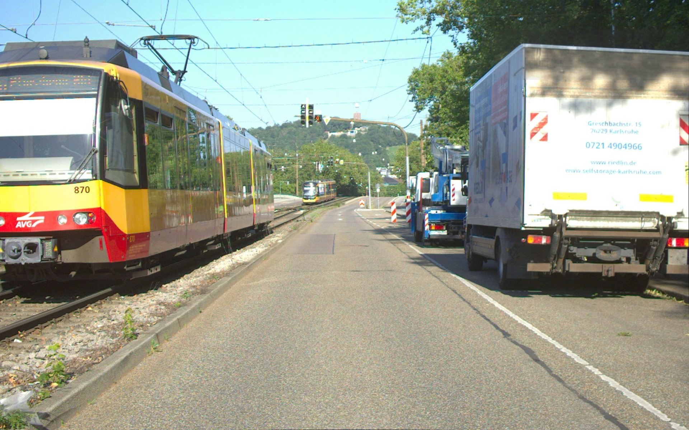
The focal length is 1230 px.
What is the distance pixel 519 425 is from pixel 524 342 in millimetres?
4698

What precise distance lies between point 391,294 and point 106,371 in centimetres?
962

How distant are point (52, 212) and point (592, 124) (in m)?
7.63

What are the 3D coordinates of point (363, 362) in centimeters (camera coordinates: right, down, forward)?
(19, 138, 1129)

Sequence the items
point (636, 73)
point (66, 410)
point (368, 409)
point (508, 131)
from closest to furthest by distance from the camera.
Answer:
point (66, 410) < point (368, 409) < point (636, 73) < point (508, 131)

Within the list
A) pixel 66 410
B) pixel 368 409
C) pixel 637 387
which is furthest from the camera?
pixel 637 387

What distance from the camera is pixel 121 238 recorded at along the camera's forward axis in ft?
56.9

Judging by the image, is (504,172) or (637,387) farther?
(504,172)

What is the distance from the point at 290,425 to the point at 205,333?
5387 millimetres

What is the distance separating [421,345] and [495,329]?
180 cm

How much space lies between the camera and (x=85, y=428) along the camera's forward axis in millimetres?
7963

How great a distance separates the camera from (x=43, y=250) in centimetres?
1680

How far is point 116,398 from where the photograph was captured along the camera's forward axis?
29.9 feet

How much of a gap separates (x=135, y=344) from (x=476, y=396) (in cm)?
362

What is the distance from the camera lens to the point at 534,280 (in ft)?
65.2

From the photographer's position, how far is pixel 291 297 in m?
18.3

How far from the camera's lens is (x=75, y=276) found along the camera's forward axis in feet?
62.0

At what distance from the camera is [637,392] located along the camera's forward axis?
31.5 feet

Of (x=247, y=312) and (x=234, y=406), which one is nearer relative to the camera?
(x=234, y=406)

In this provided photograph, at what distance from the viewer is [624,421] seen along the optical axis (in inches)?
328

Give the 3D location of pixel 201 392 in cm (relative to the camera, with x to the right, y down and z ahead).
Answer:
(-109, 140, 951)

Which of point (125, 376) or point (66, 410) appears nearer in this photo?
point (66, 410)

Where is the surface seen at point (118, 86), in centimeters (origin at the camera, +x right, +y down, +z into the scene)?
(-320, -177, 1755)
